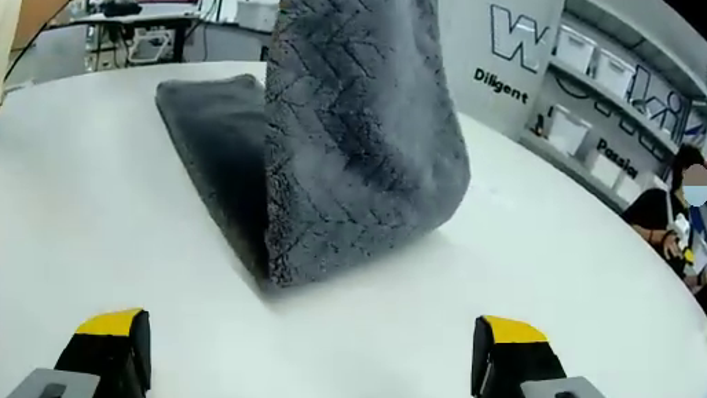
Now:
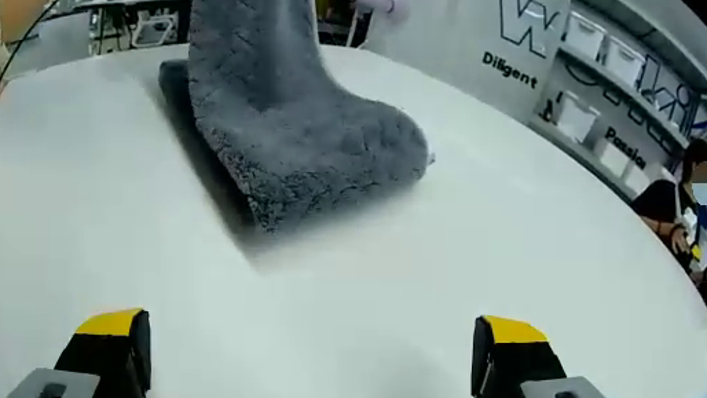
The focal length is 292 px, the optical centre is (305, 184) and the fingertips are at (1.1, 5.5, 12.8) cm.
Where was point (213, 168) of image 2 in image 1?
[222, 193]
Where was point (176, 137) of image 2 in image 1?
[179, 159]
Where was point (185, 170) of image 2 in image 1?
[190, 193]
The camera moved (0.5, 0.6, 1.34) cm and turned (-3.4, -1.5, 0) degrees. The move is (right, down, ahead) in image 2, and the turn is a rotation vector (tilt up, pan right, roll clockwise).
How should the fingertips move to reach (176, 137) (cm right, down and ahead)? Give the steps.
Match in image 1: (179, 159)
Lens distortion: too large to triangulate
Estimated depth ~ 25.7 cm
Right of the camera ~ -12.3 cm
Down from the camera ~ -4.6 cm
From the fingertips = (right, down, depth) - fingertips = (-12.3, -4.6, 25.7) - (1.1, 5.5, 12.8) = (-13.4, -10.1, 12.9) cm
Would the fingertips close on that exact spot? no
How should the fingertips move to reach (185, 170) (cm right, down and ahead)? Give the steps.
Match in image 1: (190, 193)
Lens distortion: too large to triangulate
Estimated depth ~ 21.9 cm
Right of the camera ~ -9.6 cm
Down from the camera ~ -1.2 cm
From the fingertips = (right, down, depth) - fingertips = (-9.6, -1.2, 21.9) - (1.1, 5.5, 12.8) = (-10.7, -6.7, 9.1) cm
Would the fingertips close on that exact spot? no
